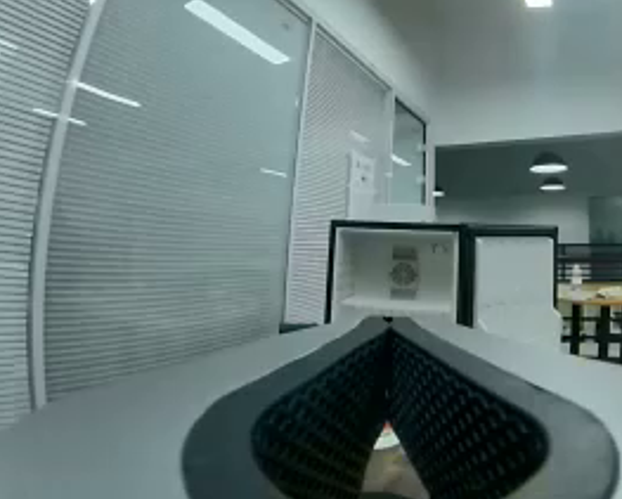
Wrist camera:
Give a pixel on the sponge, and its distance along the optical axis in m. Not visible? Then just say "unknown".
unknown

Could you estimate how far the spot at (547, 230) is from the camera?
1.1 m

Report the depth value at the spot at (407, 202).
3.3 m

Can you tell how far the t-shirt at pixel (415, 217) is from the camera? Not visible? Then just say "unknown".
unknown

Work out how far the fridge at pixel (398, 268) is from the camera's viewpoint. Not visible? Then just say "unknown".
1.3 m

